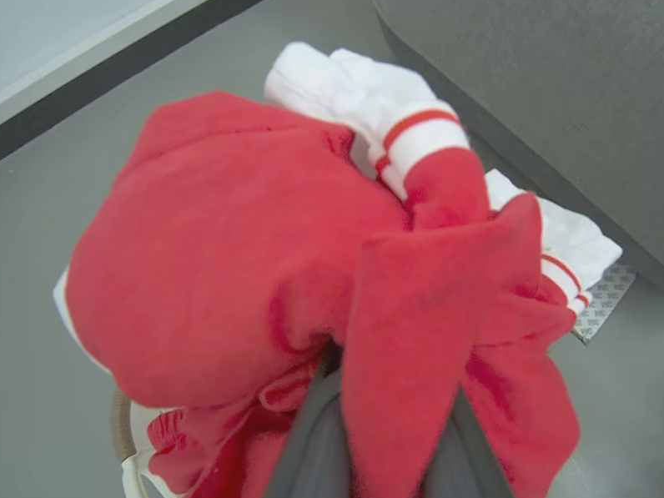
The basket at (122, 431) closer than 70 cm to the lens?
(A) Yes
(B) No
A
Estimate depth: pixel (119, 91).
(A) 40 cm
(B) 59 cm
(C) 27 cm
(D) 18 cm
B
I want to know how far pixel (575, 71) is from the camera.
(A) 33 cm
(B) 23 cm
A
distance from camera to pixel (4, 393)?
(A) 44 cm
(B) 68 cm
(C) 29 cm
A
If I'm looking through this camera, how far away is pixel (224, 67)?
(A) 61 cm
(B) 31 cm
A
Okay, pixel (42, 342) versus pixel (521, 10): which one's closer to the camera?
(A) pixel (42, 342)
(B) pixel (521, 10)
B
Please compute the straight-line distance between the basket at (122, 431) and pixel (42, 342).
(A) 9 cm
(B) 15 cm
(C) 25 cm
C
